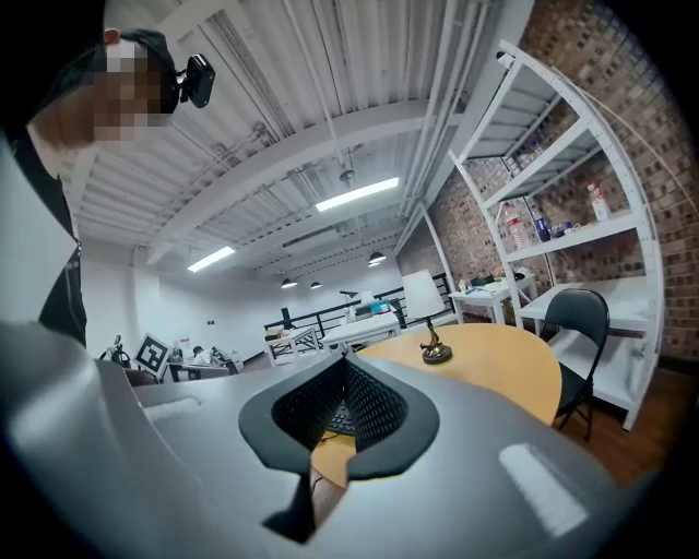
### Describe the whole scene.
This is a large room with a white beamed ceiling, bright strip lights and a brick wall on the right. A rounded wooden table with a lamp stands in front of the gripper, near a black chair and white metal shelves holding a few bottles. A person in a cap is at the upper left, and white desks and a black railing are further back.

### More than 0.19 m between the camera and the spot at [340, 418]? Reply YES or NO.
YES

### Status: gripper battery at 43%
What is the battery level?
43%

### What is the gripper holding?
Nothing that can be seen

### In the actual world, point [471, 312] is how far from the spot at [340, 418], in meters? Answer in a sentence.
A string stretched from point [471, 312] to the spot at [340, 418] would measure 3.33 m.

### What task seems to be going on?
Unclear; possibly moving or setting up the gripper

